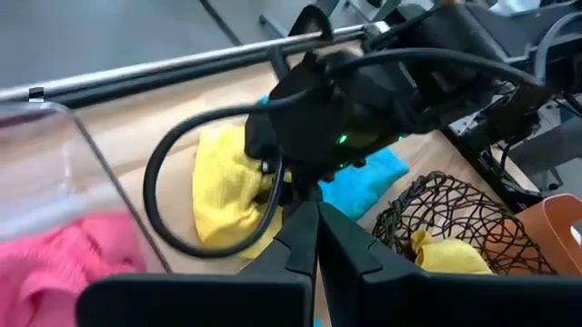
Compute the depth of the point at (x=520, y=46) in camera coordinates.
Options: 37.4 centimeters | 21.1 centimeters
21.1 centimeters
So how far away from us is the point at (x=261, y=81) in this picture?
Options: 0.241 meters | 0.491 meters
0.491 meters
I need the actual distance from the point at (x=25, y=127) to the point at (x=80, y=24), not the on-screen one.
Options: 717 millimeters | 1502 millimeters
1502 millimeters
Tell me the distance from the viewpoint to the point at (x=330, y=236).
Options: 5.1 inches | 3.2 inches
3.2 inches
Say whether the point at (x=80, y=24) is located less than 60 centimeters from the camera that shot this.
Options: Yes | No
No
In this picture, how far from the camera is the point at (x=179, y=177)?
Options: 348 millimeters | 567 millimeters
348 millimeters
